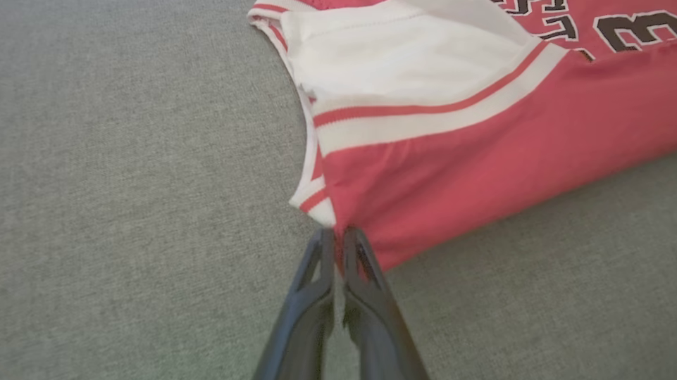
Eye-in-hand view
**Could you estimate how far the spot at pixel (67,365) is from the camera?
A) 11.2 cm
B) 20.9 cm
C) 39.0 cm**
A) 11.2 cm

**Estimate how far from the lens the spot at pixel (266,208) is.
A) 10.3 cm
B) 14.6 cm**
B) 14.6 cm

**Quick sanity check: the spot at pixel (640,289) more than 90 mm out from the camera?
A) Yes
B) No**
A) Yes

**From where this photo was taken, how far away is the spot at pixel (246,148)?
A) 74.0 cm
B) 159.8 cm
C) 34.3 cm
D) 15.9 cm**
D) 15.9 cm

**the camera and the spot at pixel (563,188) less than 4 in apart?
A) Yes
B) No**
B) No

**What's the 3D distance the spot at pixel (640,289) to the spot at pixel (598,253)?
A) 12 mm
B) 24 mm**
B) 24 mm

